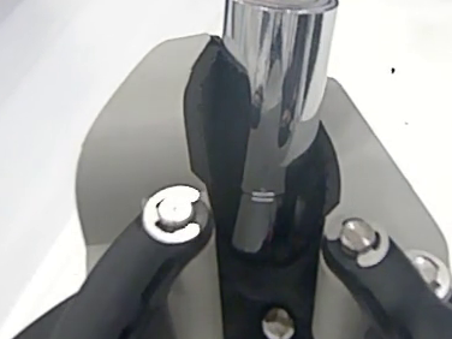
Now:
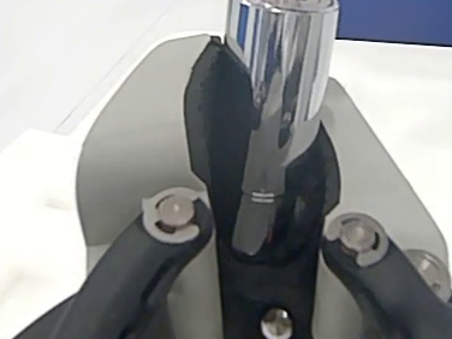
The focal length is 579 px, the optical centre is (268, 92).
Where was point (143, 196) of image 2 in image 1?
moved
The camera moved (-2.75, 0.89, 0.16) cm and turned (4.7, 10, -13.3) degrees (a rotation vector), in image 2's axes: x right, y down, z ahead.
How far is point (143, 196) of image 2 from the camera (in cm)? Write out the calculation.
Match in image 1: it moved, so can't triangulate
Estimated depth ≈ 9.3 cm
